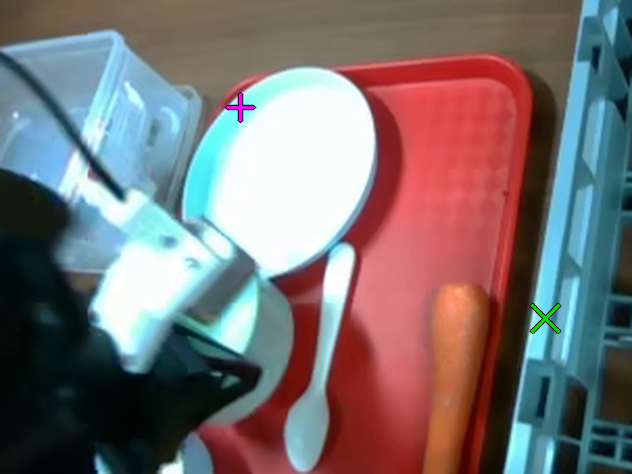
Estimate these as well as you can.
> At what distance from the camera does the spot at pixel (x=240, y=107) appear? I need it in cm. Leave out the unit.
59.5
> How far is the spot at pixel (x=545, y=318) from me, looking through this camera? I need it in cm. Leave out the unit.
30.6
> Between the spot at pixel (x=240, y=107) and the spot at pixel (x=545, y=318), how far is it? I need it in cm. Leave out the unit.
36.7
